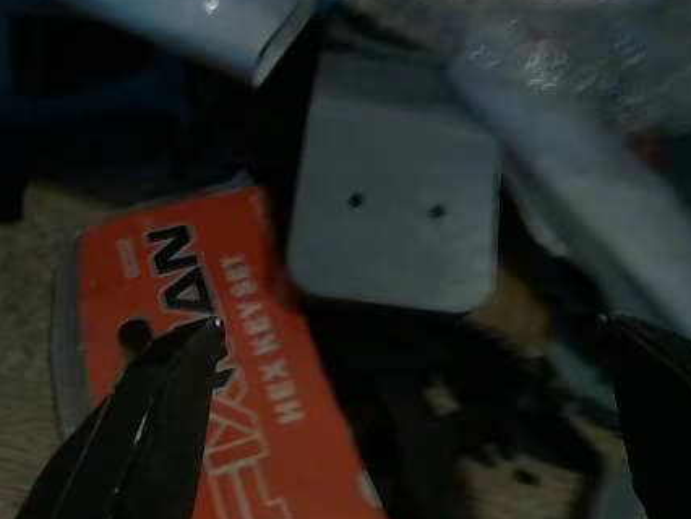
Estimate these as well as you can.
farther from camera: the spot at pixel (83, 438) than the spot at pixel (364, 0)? nope
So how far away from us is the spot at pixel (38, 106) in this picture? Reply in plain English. The camera is 19.1 cm from the spot at pixel (38, 106).
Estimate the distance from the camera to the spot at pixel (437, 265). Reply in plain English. Depth: 14.9 cm.
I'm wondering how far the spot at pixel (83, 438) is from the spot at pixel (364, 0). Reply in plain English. They're about 11.9 cm apart.
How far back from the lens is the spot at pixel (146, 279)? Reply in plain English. Somewhere near 15.0 cm.
